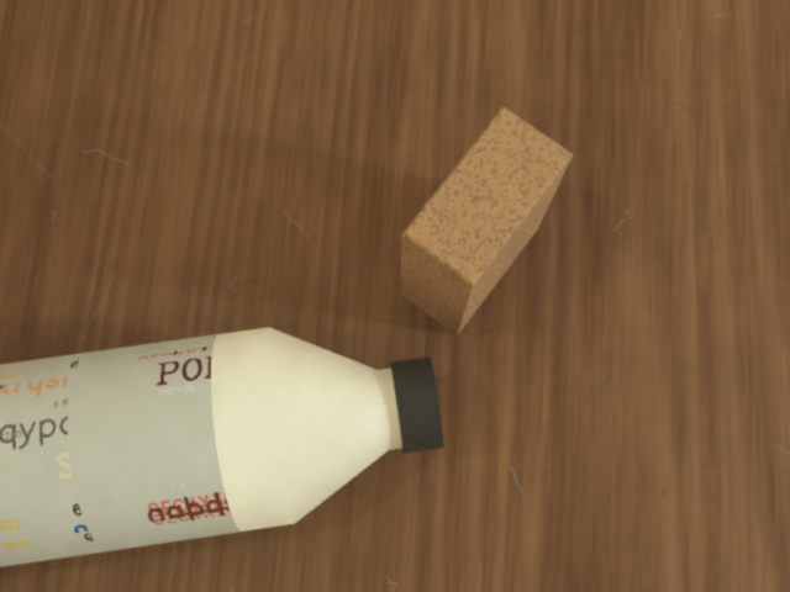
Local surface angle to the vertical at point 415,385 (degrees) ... 73
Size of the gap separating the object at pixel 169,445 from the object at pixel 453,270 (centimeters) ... 1.7
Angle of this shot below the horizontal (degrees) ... 76
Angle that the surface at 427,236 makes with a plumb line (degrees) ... 90
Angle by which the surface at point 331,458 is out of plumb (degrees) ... 42
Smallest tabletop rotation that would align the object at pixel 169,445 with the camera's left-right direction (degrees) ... 8
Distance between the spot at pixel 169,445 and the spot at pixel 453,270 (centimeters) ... 9.6
